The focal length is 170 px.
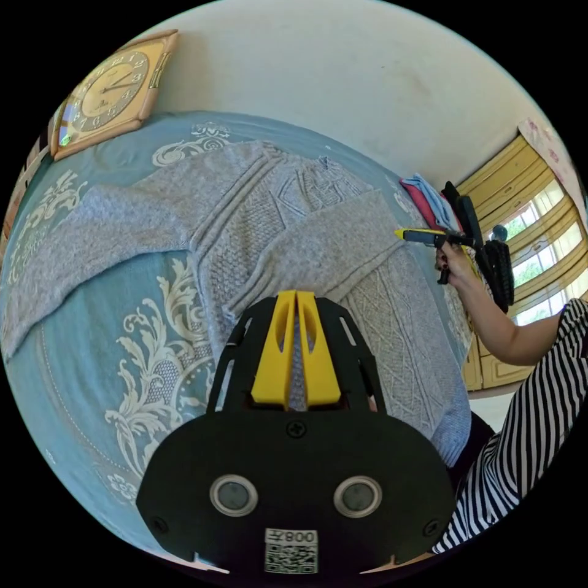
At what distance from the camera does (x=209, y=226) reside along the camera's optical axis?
6.12 inches

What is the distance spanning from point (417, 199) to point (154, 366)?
915mm

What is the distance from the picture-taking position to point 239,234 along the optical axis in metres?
0.167

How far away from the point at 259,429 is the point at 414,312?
305mm

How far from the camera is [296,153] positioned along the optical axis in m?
0.291

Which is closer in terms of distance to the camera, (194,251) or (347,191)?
(194,251)

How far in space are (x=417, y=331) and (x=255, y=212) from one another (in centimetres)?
30.4

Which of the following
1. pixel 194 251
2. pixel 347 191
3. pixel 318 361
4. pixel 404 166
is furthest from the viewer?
pixel 404 166

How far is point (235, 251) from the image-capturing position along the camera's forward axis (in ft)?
0.521

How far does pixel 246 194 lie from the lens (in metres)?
0.191

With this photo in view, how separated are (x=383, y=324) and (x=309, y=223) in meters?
0.166

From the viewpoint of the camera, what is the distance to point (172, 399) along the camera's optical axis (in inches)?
3.86

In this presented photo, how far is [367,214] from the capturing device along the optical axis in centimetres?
30.1

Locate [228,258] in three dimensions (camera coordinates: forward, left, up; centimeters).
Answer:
(15.3, 6.1, 3.4)

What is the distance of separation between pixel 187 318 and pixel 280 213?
0.160 metres

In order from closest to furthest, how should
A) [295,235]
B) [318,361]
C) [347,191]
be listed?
[318,361] < [295,235] < [347,191]

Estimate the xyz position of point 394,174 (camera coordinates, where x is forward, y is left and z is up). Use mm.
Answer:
(639, -487, 588)

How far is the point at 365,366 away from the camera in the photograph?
0.232 feet

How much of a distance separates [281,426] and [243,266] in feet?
0.454

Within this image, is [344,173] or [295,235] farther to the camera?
[344,173]

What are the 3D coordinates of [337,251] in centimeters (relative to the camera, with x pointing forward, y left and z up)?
(22.1, -5.8, 5.7)

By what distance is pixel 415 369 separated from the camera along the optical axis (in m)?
0.209

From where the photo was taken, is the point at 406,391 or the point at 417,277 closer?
the point at 406,391
